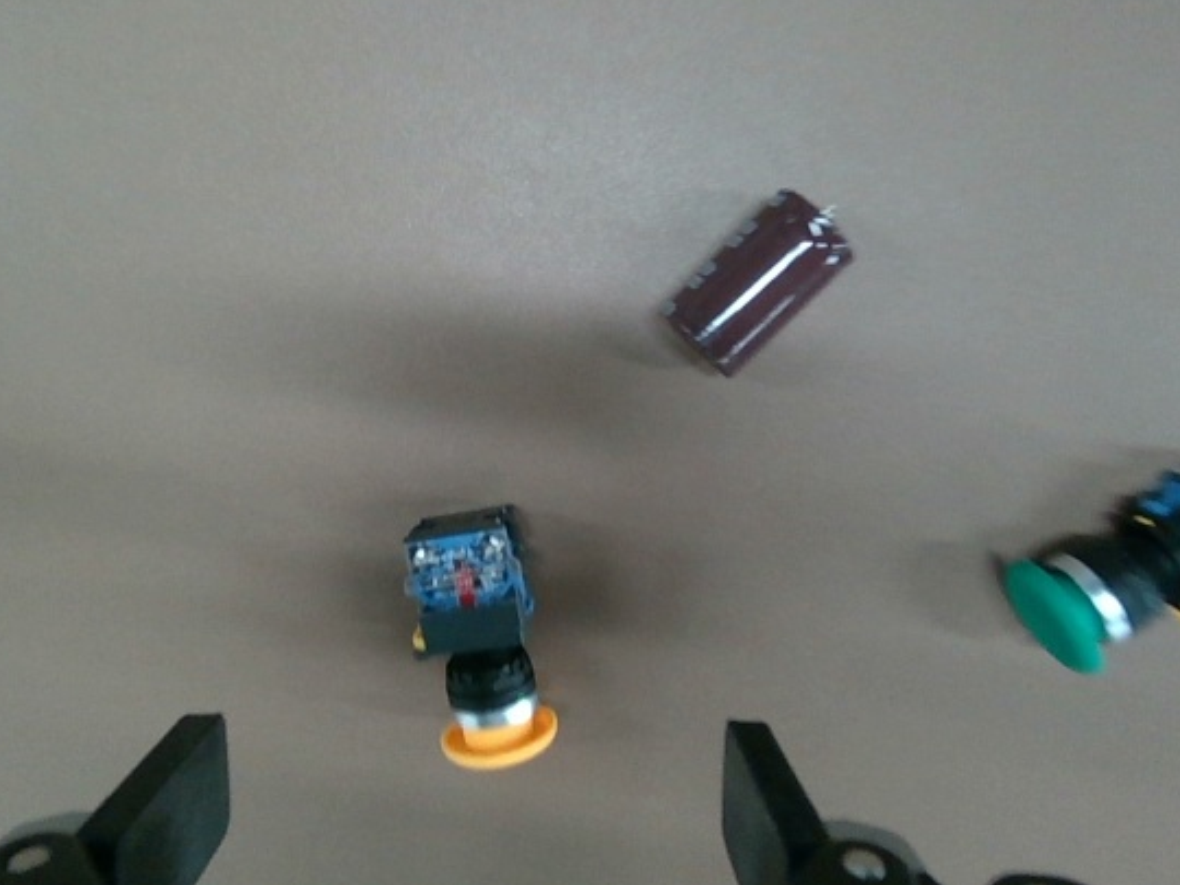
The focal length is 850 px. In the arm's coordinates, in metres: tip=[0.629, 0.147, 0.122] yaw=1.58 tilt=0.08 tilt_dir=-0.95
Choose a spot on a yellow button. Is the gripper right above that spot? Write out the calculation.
Yellow button: pixel (481, 645)
Spot straight below the gripper: (522, 570)
Error right in the image ~ -0.012 m
Error up in the image ~ -0.022 m
Image right, in the arm's axes = (cos(yaw), sin(yaw)) = (cos(1.58), sin(1.58)) = (-0.009, 1.000)
Image up, in the arm's axes = (-sin(yaw), cos(yaw)) = (-1.000, -0.009)
Move = error right * image right + error up * image up = -0.012 * (-0.009, 1.000) + (-0.022) * (-1.000, -0.009) = (0.022, -0.012) m
Target = tip + move = (0.629, 0.147) + (0.022, -0.012) = (0.651, 0.135) m
Length of the move = sqrt(0.022**2 + (-0.012)**2) = 0.025 m
Lined up (within 0.02 m)? 0.025 >= 0.02, so no
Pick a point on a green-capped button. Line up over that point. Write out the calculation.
Green-capped button: pixel (1067, 604)
Spot straight below the gripper: (522, 570)
Error right in the image ~ 0.166 m
Error up in the image ~ -0.009 m
Image right, in the arm's axes = (cos(yaw), sin(yaw)) = (cos(1.58), sin(1.58)) = (-0.009, 1.000)
Image up, in the arm's axes = (-sin(yaw), cos(yaw)) = (-1.000, -0.009)
Move = error right * image right + error up * image up = 0.166 * (-0.009, 1.000) + (-0.009) * (-1.000, -0.009) = (0.008, 0.166) m
Target = tip + move = (0.629, 0.147) + (0.008, 0.166) = (0.637, 0.313) m
Length of the move = sqrt(0.008**2 + 0.166**2) = 0.166 m
Already lined up (within 0.02 m)? 0.166 >= 0.02, so no
